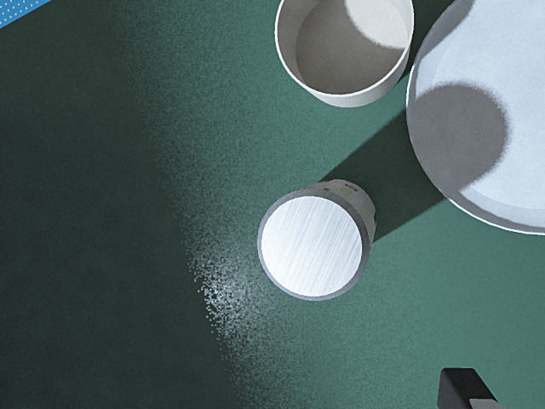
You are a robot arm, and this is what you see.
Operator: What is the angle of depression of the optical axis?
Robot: 74 deg.
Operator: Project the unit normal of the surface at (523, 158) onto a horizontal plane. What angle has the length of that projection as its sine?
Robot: 0 deg.
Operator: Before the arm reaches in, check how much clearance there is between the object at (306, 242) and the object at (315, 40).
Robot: 2.3 inches.
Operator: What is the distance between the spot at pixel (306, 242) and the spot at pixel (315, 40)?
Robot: 7.2 inches.
